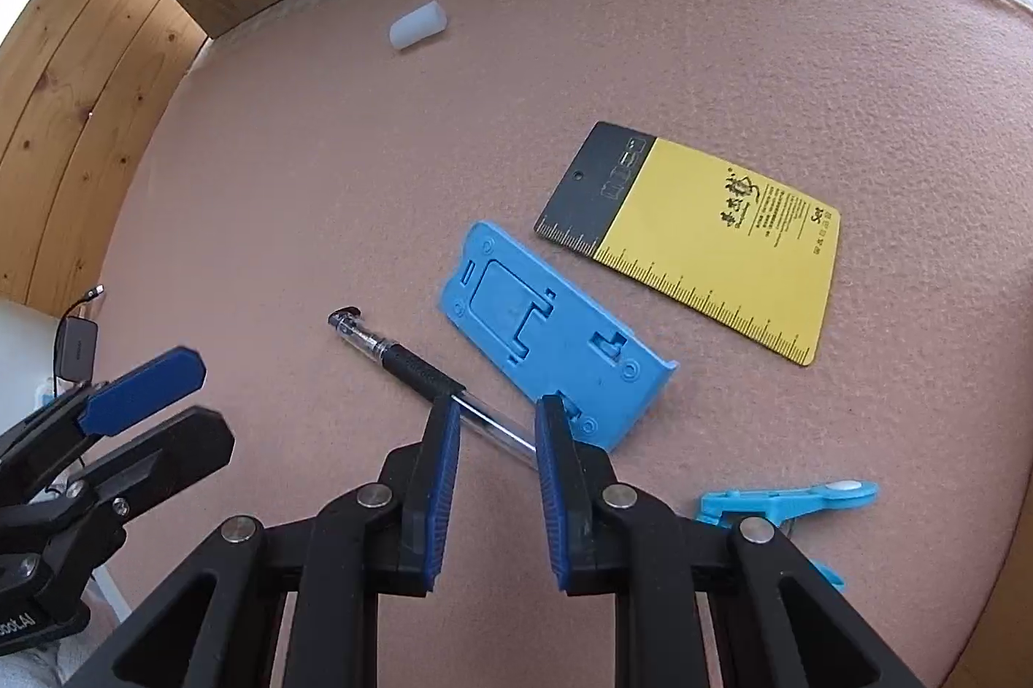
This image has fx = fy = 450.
Operator: Sorting detections by x ascending, would the yellow ruler card at 698,227 come before or after an object sitting exactly at the image centre?
Robot: After
Operator: Which way must the camera pan, right or left, for the yellow ruler card at 698,227 to arrive at the middle of the frame?
Robot: Right
